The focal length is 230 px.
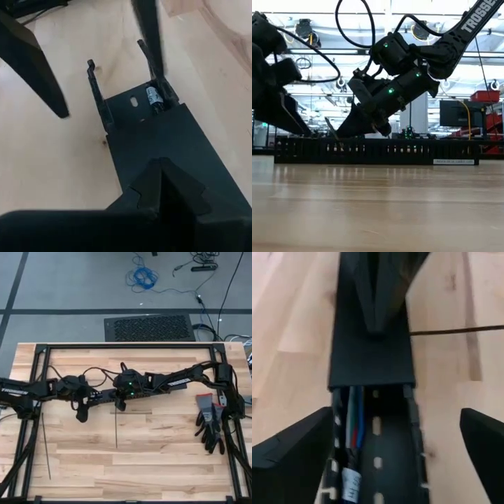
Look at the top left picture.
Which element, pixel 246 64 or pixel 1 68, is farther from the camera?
pixel 1 68

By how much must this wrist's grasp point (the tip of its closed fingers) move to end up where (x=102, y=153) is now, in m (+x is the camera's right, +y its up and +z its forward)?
(-0.037, -0.005, 0.093)

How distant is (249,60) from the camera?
0.20 meters

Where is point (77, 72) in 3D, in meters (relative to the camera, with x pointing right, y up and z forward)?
(-0.056, 0.062, 0.267)

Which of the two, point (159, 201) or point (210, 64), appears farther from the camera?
point (210, 64)

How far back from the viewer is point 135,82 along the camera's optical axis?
9.03 inches

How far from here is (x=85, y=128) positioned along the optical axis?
0.22 m

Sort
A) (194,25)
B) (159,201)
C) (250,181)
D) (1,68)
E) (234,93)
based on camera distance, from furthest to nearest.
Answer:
(1,68) > (194,25) > (234,93) > (250,181) > (159,201)

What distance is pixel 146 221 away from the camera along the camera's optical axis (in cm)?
3.4

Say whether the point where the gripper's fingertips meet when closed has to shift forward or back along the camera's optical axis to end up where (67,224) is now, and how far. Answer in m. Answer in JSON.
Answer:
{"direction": "back", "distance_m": 0.074}

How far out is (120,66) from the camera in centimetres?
24.9

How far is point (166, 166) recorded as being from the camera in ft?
0.30

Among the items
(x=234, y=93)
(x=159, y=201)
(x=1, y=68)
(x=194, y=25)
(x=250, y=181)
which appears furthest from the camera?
(x=1, y=68)

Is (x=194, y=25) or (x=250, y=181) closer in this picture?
(x=250, y=181)

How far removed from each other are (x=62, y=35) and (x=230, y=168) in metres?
0.28

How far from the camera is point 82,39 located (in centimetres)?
30.1

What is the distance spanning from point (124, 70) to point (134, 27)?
0.235 feet

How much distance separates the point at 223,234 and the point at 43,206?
17.9cm

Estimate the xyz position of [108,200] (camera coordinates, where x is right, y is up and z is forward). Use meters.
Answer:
(-0.014, -0.057, 0.176)

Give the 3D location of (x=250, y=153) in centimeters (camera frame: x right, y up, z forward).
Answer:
(9.1, -2.0, 16.0)

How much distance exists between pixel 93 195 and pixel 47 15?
0.32m

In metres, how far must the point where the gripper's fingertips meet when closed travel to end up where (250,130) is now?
0.10

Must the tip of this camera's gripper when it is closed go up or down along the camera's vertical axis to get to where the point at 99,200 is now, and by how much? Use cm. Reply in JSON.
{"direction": "down", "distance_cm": 3.9}

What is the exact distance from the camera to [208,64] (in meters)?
0.22

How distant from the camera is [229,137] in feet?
0.56

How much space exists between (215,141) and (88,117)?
0.397 ft

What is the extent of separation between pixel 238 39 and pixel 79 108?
176 millimetres
